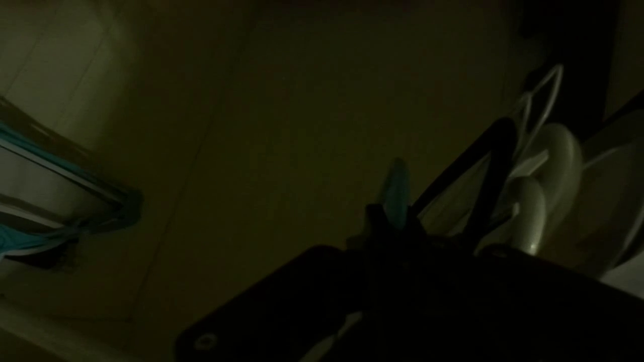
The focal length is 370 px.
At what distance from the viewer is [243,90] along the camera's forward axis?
95.0 centimetres

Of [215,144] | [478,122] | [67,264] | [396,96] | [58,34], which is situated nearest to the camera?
[58,34]

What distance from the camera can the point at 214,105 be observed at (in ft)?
3.111

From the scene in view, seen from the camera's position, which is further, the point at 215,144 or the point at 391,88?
the point at 215,144

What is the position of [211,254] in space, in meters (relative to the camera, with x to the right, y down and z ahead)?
(-0.250, 0.159, 0.816)

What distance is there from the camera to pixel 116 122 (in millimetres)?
703

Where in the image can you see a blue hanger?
[397,194]

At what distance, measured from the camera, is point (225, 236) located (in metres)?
0.822

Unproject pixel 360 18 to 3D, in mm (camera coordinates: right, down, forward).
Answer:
(90, -411, 923)

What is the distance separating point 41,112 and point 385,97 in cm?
63.7

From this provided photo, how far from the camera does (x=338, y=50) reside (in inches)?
35.77

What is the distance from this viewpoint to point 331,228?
0.764 metres

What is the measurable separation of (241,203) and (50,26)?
0.459 m

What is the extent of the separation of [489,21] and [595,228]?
1.664 ft

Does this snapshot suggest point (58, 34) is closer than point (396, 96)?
Yes

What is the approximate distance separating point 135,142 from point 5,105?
0.754ft

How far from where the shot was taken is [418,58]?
2.759 feet

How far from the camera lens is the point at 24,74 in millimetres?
550
